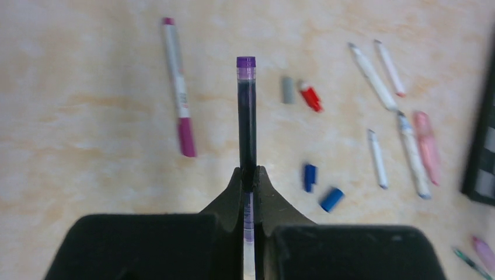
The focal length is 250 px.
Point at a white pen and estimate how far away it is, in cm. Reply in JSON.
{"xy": [370, 73], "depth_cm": 33.6}
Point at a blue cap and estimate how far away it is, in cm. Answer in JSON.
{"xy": [335, 195], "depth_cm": 32.0}
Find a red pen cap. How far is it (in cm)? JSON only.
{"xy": [306, 90], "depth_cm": 30.2}
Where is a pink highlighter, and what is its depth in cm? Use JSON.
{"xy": [426, 143], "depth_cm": 36.7}
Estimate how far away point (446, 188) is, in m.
0.404
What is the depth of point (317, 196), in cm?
32.5
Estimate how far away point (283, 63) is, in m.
0.300
